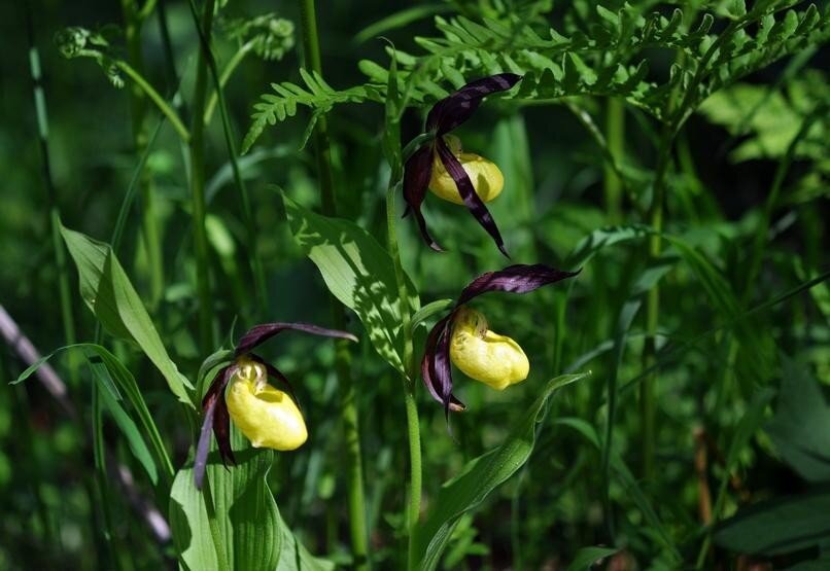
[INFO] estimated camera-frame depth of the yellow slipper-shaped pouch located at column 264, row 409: 499 mm
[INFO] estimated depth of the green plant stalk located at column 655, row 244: 623 mm
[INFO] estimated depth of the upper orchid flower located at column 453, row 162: 506 mm
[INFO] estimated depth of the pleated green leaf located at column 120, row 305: 504 mm
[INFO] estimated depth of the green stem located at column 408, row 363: 532 mm
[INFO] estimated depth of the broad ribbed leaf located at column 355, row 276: 527 mm
